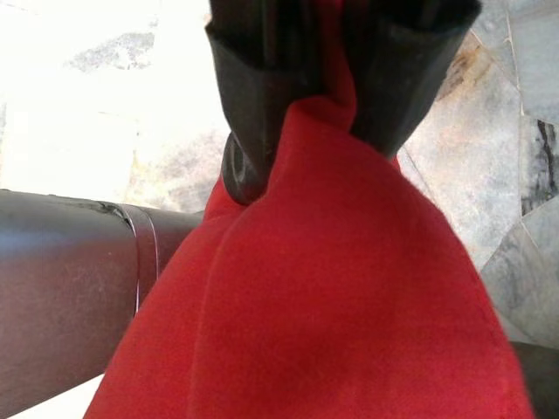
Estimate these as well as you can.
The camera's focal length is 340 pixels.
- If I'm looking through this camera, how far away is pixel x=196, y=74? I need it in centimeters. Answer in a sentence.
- I'd estimate 70.6 centimeters.
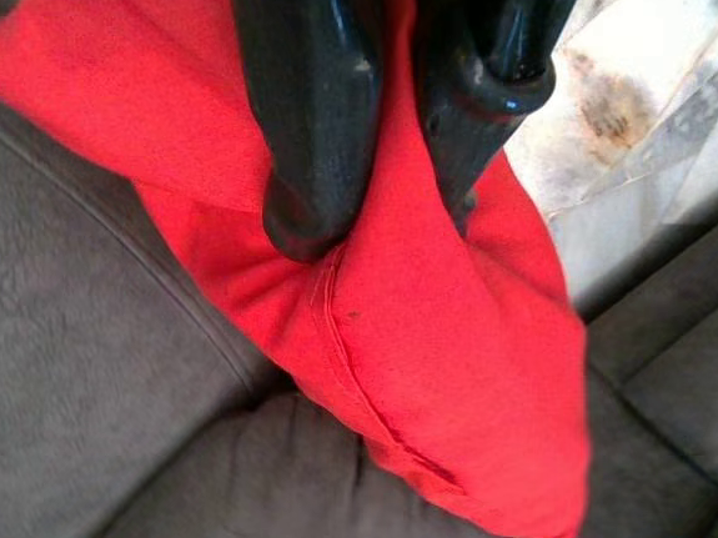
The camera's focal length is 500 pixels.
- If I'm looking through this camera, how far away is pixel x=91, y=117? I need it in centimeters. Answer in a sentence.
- I'd estimate 8.9 centimeters.
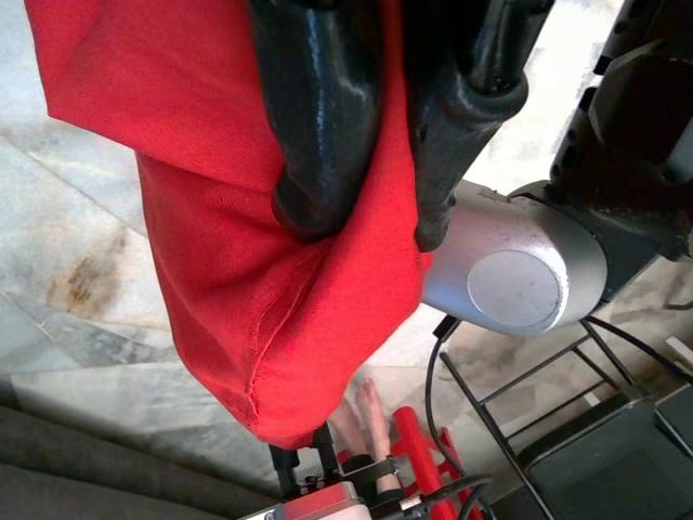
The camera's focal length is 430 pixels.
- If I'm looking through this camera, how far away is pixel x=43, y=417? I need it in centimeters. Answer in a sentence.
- I'd estimate 105.2 centimeters.
